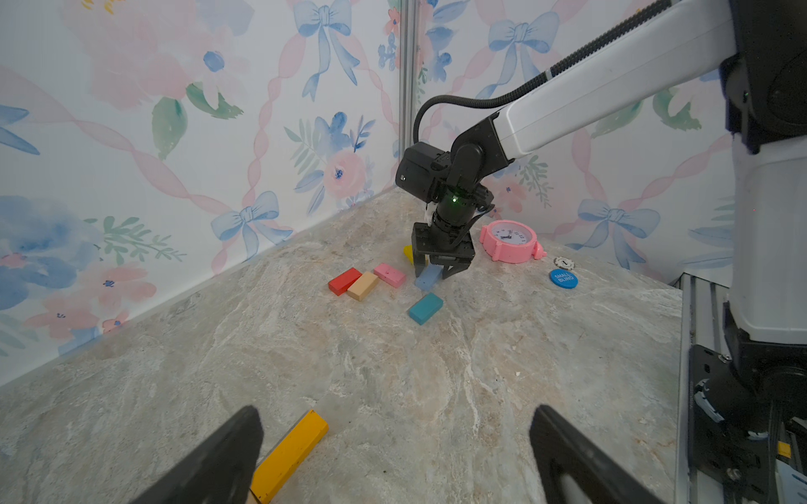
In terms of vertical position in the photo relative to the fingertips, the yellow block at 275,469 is further down.
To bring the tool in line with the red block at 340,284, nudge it left.
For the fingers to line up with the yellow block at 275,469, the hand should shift 13.2 centimetres left.
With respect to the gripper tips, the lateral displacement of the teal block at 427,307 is 5.0 centimetres right.
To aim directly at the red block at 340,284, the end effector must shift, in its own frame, down.
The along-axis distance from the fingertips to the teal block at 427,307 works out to 33.4 centimetres.
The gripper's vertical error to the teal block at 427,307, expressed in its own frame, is 20.5 centimetres down.
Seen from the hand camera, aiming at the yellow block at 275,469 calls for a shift down.
